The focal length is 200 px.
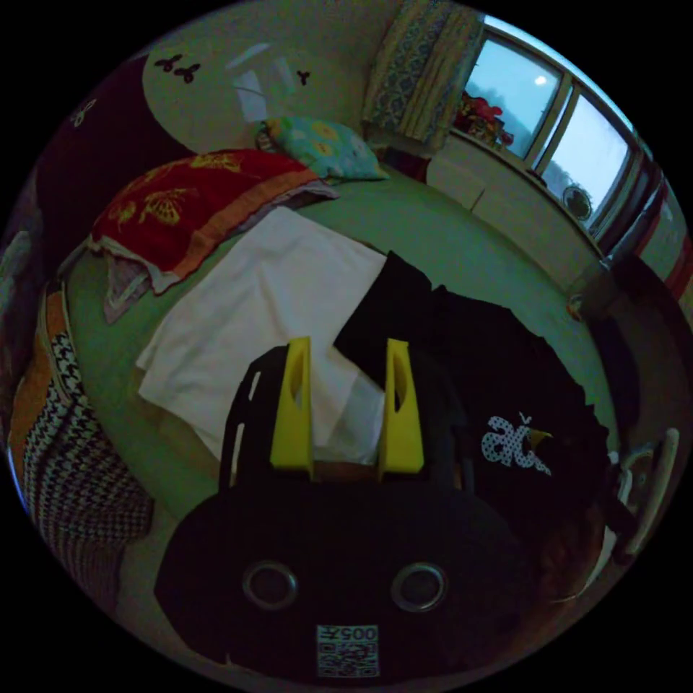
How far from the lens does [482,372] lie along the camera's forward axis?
0.516 metres

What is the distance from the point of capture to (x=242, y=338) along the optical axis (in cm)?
32.0

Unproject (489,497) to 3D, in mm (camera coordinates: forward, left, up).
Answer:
(362, -354, -365)

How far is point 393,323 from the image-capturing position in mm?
425

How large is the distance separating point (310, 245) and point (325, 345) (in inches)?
9.72

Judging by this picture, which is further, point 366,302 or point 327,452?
point 366,302

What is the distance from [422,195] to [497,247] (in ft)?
2.606

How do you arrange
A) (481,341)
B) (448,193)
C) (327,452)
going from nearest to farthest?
(327,452) → (481,341) → (448,193)

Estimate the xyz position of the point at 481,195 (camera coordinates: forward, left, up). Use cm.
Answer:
(163.1, -153.1, 183.1)

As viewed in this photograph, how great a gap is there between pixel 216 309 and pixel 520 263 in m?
2.214

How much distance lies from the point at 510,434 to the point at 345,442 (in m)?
0.493

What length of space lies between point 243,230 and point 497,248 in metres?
1.804

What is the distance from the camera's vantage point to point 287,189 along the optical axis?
71.1 centimetres

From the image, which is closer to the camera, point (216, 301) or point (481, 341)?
point (216, 301)

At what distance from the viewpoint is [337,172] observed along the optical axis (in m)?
0.948

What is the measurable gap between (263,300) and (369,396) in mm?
260

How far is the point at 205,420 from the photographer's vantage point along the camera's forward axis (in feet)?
0.890

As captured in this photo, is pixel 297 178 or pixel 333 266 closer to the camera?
pixel 333 266

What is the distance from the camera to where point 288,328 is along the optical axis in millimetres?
342

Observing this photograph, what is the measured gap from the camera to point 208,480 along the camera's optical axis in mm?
288

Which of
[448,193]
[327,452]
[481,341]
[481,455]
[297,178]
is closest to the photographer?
[327,452]

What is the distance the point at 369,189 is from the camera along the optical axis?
1.151m

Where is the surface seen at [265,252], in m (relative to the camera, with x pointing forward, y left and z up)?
(0.370, 0.176, 0.209)
